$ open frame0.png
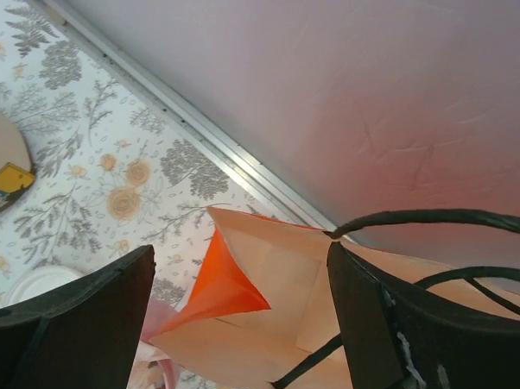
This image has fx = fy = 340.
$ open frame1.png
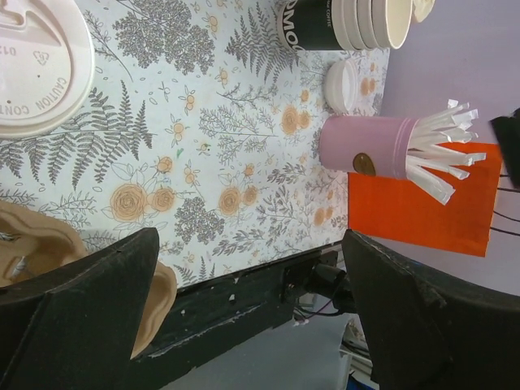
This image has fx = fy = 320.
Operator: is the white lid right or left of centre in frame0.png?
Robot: left
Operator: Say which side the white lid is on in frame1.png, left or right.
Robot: left
